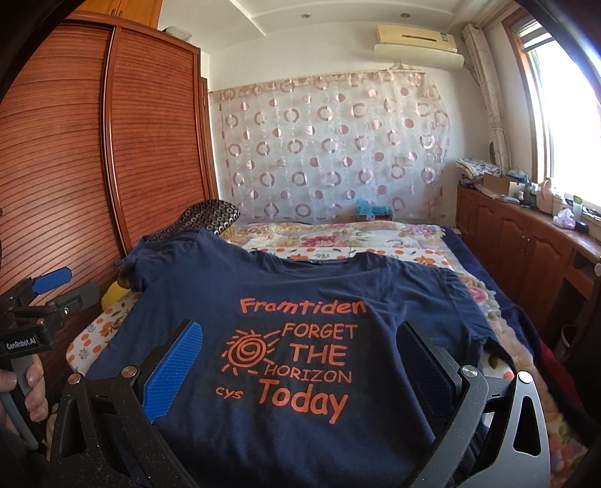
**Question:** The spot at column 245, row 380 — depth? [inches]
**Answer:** I'd estimate 9.0 in.

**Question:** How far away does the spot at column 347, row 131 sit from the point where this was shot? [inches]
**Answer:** Its depth is about 73.7 in.

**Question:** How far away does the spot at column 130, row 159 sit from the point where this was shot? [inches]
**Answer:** About 29.5 in.

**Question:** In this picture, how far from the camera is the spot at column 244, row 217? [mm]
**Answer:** That's 2427 mm.

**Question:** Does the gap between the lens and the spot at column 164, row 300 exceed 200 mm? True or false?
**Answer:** true

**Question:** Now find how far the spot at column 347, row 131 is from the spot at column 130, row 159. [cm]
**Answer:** Somewhere around 176.2 cm.

